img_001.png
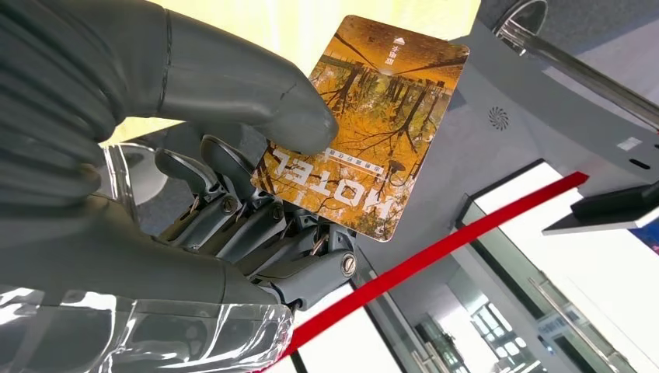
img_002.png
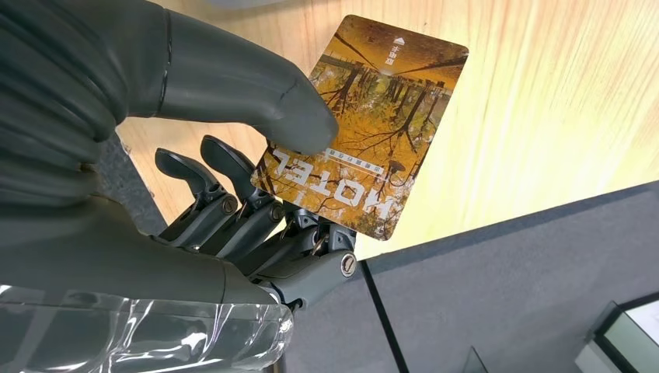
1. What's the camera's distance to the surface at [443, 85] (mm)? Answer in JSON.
{"answer_mm": 132}
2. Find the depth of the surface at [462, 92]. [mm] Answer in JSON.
{"answer_mm": 210}
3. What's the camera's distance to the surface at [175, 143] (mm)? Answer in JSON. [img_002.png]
{"answer_mm": 178}
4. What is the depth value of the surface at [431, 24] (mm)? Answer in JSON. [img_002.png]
{"answer_mm": 174}
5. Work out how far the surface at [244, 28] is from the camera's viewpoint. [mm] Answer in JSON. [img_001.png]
{"answer_mm": 309}
